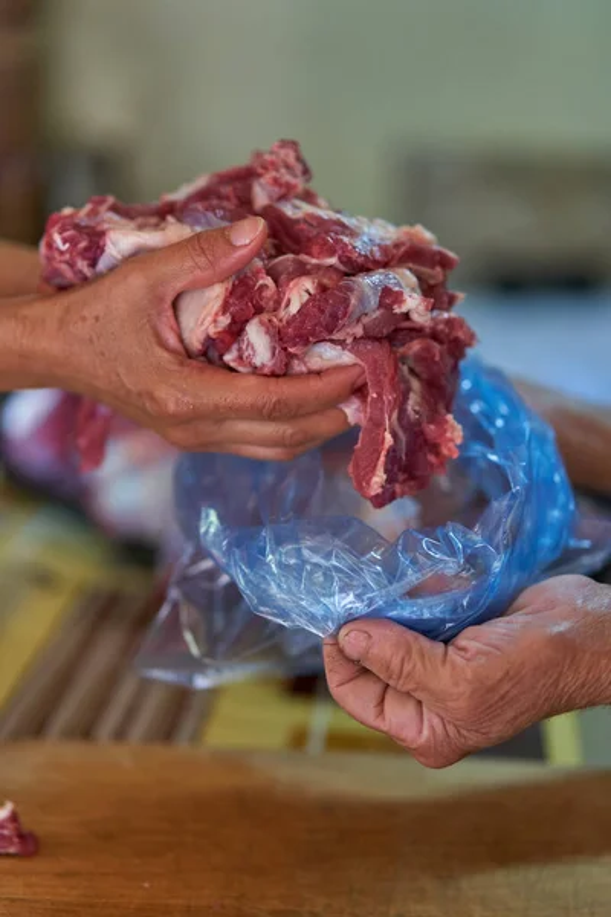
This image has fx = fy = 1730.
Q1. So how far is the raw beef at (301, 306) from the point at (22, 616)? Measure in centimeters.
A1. The straight-line distance between the raw beef at (301, 306) and the point at (22, 616) is 51.9cm.

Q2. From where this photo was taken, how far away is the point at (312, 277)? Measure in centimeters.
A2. The camera is separated from the point at (312, 277) by 91.5cm.

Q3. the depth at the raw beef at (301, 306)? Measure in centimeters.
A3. The z-distance from the camera to the raw beef at (301, 306) is 90.4cm.

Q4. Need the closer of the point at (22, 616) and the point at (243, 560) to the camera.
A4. Looking at the point at (22, 616) and the point at (243, 560), what sits nearer the lens is the point at (243, 560).

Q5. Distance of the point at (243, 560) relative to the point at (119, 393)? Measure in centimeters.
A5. Measured in 3D, the distance from the point at (119, 393) to the point at (243, 560) is 12.0cm.

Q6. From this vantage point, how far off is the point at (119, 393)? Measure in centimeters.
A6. Relative to the camera, the point at (119, 393) sits at a depth of 97.0cm.

